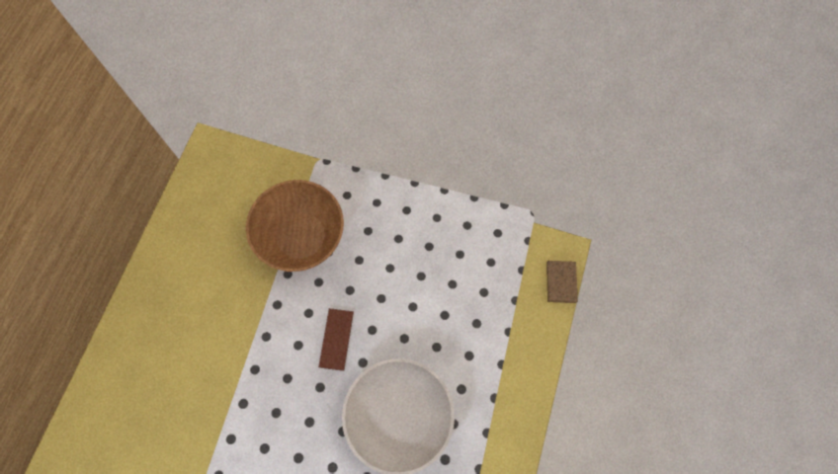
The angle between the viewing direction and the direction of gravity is 19°.
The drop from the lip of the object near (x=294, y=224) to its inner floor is 4.3 centimetres.
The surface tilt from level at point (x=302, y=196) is 57°.
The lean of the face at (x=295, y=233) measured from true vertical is 90°.
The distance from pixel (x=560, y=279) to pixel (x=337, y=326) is 29.1 centimetres.
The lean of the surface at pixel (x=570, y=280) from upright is 90°.
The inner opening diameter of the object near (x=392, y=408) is 12.2 centimetres.
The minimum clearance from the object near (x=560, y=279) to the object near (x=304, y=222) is 26.7 centimetres.
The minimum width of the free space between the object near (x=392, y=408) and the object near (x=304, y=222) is 13.9 centimetres.
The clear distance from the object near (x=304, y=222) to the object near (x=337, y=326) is 5.7 centimetres.
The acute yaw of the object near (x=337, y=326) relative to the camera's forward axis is 4°.
